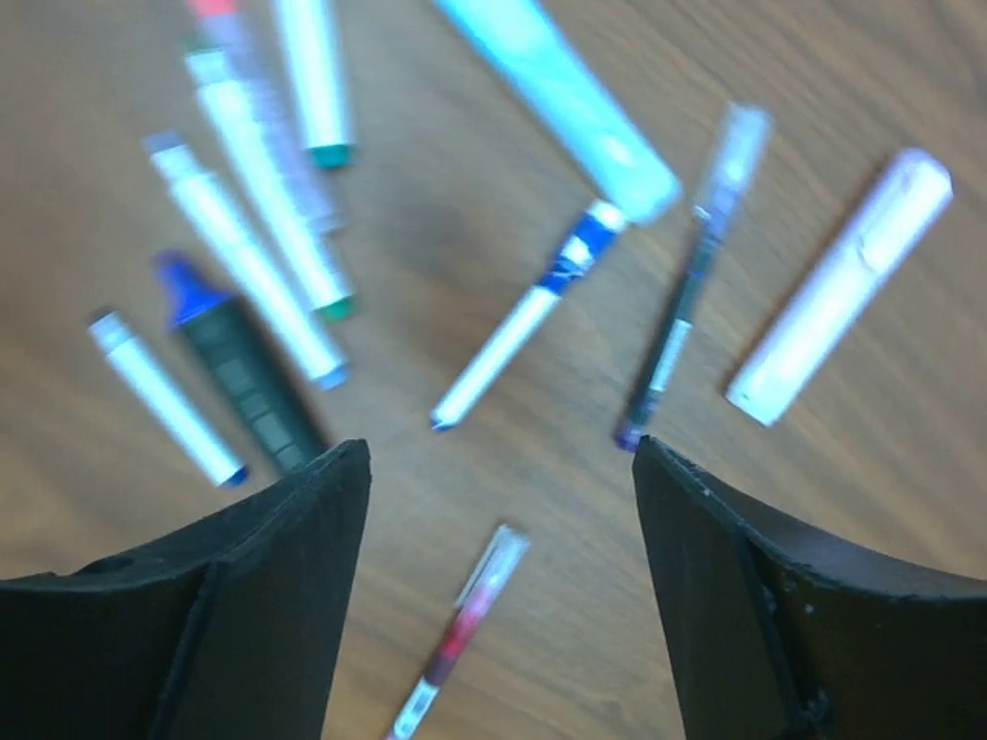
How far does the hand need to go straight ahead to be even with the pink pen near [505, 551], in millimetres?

29 mm.

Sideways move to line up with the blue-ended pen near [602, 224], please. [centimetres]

Right 3.7 cm.

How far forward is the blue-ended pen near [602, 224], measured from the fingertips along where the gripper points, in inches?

4.3 in.

